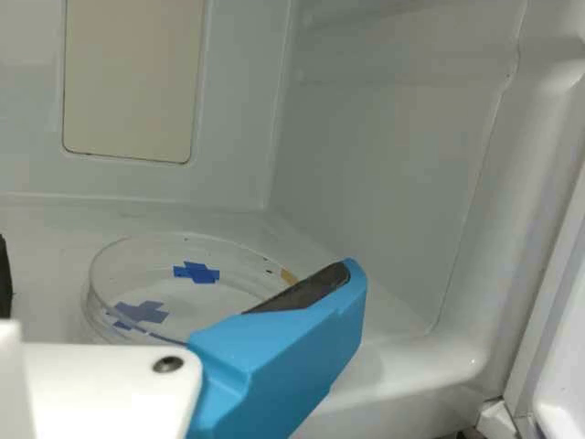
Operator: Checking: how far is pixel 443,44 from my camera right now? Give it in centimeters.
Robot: 22.4
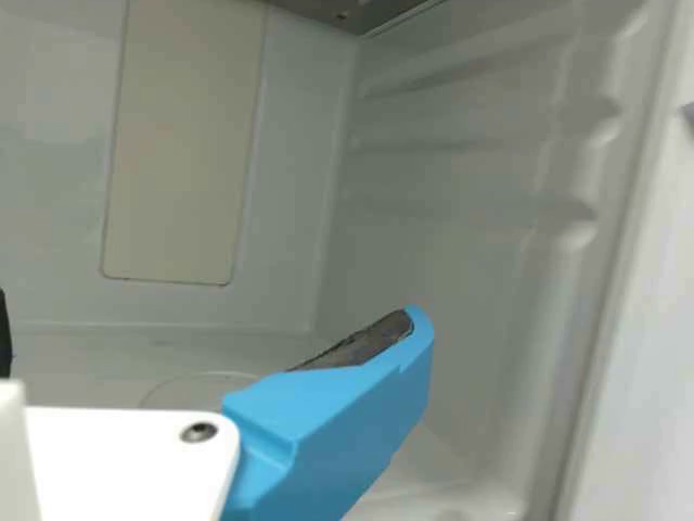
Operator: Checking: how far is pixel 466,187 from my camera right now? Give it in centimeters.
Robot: 28.3
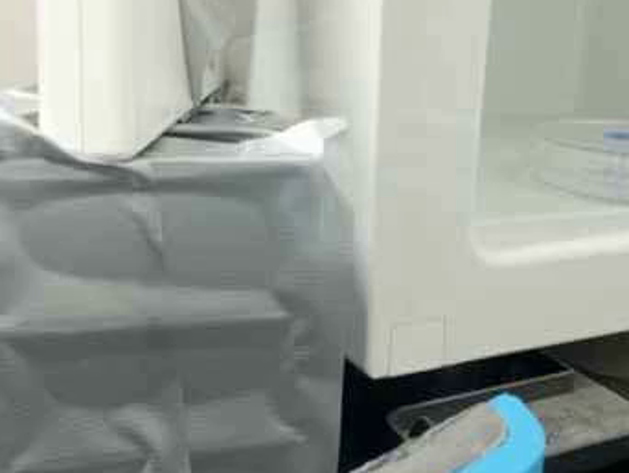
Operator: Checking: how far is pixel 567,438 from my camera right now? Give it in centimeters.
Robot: 20.6
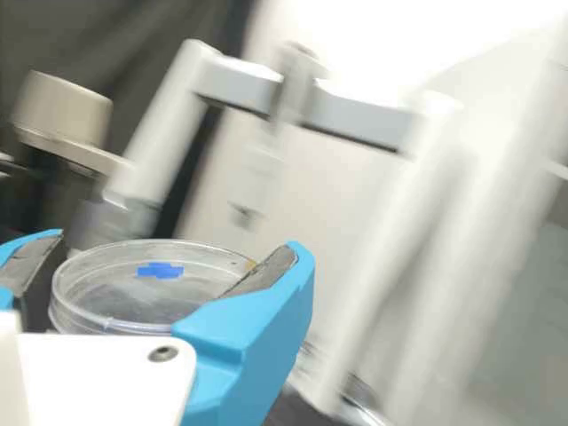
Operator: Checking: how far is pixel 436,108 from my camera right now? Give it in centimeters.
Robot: 33.4
